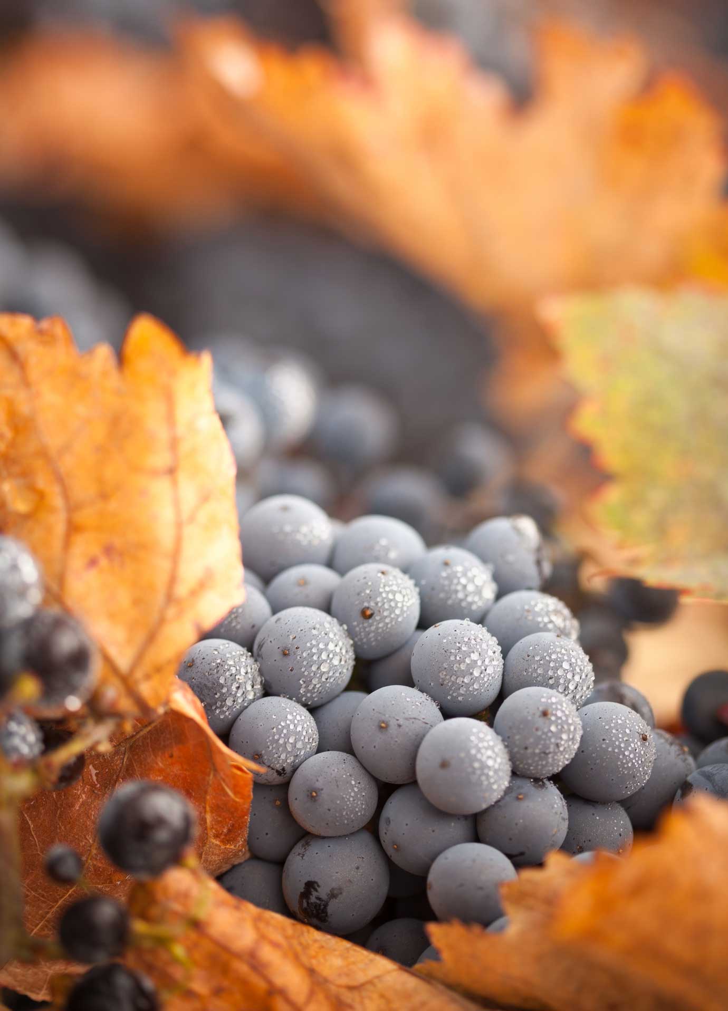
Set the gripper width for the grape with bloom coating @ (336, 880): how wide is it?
About 1.4 centimeters, judging by the image.

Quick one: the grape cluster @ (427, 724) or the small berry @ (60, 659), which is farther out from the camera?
The grape cluster is further away.

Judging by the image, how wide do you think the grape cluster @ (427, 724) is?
I'd say 6.5 centimeters.

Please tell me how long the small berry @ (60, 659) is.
around 1.2 centimeters

